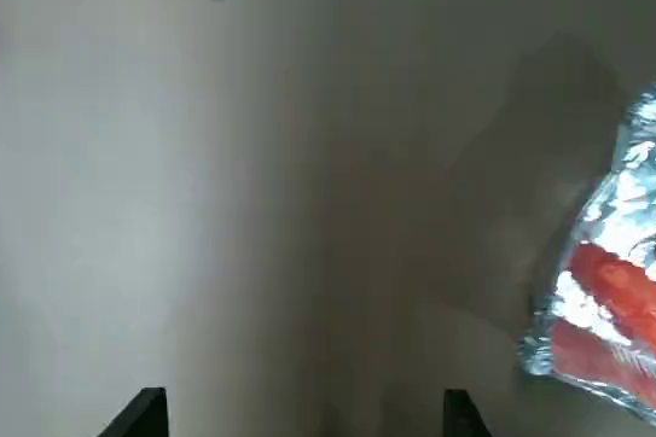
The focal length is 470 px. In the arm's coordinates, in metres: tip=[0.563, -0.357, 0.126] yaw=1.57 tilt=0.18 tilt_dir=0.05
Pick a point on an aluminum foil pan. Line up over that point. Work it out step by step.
Aluminum foil pan: pixel (625, 327)
Spot straight below the gripper: (320, 264)
Gap right in the picture ≈ 0.183 m
Gap up in the picture ≈ -0.037 m
Picture right, in the arm's axes = (cos(yaw), sin(yaw)) = (cos(1.57), sin(1.57)) = (0.001, 1.000)
Picture up, in the arm's axes = (-sin(yaw), cos(yaw)) = (-1.000, 0.001)
Move = gap right * picture right + gap up * picture up = 0.183 * (0.001, 1.000) + (-0.037) * (-1.000, 0.001) = (0.037, 0.183) m
New position = tip + move = (0.563, -0.357) + (0.037, 0.183) = (0.600, -0.174) m
Length of the move = sqrt(0.037^2 + 0.183^2) = 0.187 m
Lined up before moving (within 0.02 m)? 0.187 >= 0.02, so no
